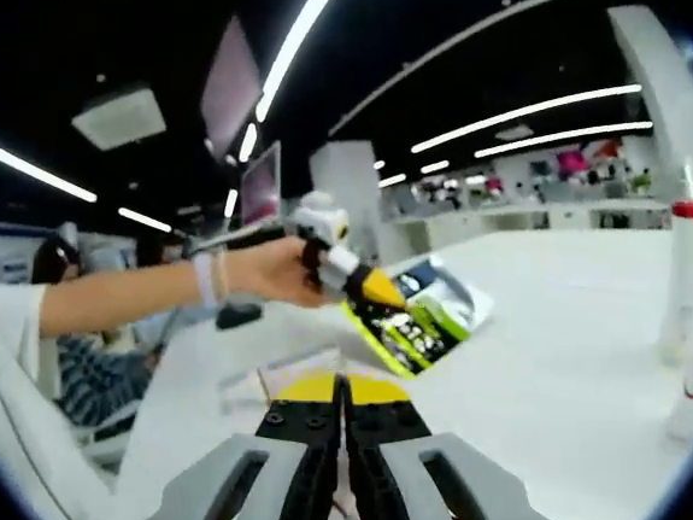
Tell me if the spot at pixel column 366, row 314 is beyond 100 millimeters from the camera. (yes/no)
Yes.
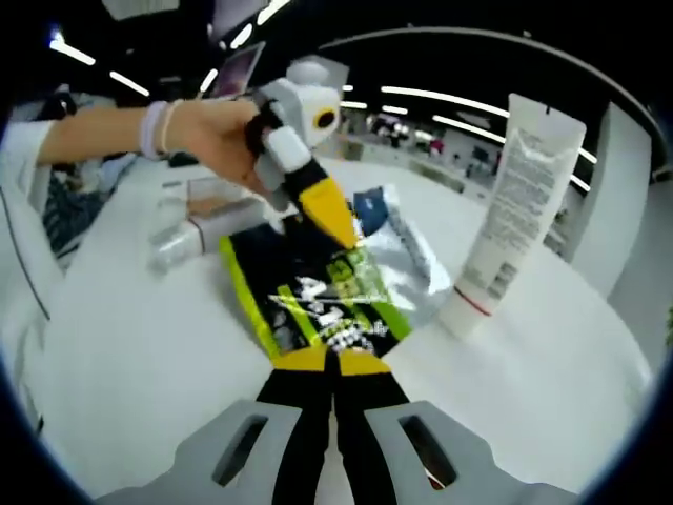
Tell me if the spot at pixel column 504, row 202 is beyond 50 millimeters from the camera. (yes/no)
Yes.
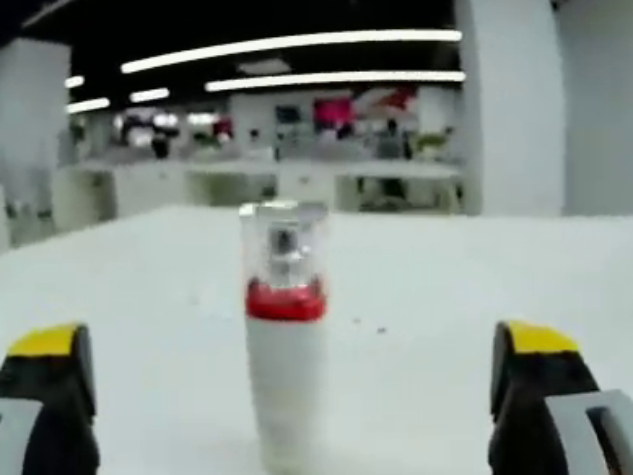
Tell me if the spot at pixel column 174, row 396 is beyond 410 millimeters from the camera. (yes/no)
No.
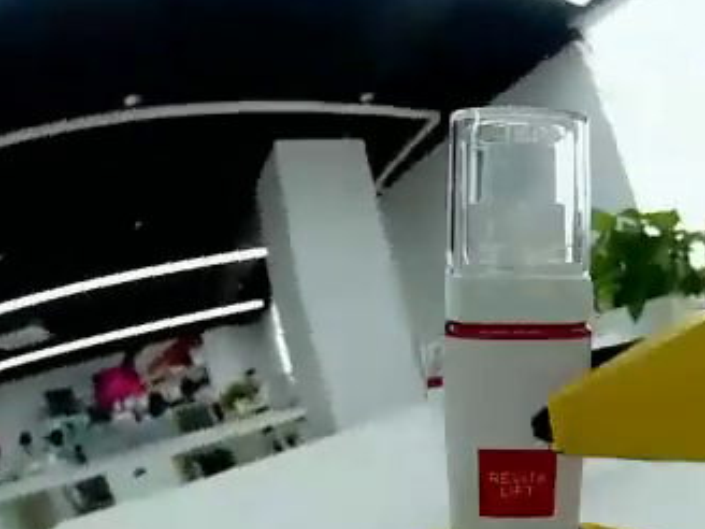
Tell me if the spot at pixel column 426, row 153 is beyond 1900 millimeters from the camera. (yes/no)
Yes.
